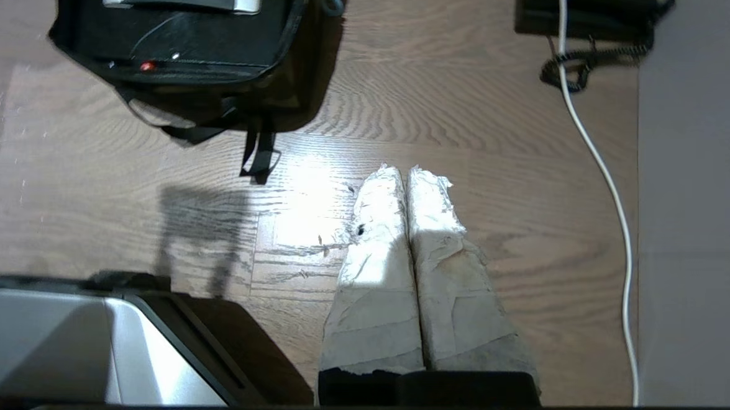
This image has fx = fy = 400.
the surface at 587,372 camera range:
0.61 metres.
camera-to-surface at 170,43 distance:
0.51 metres.
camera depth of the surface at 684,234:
0.54 metres.
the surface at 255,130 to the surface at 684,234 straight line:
0.64 metres.
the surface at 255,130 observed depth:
0.64 metres.
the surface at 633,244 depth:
0.63 metres.
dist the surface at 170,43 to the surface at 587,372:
0.76 metres.
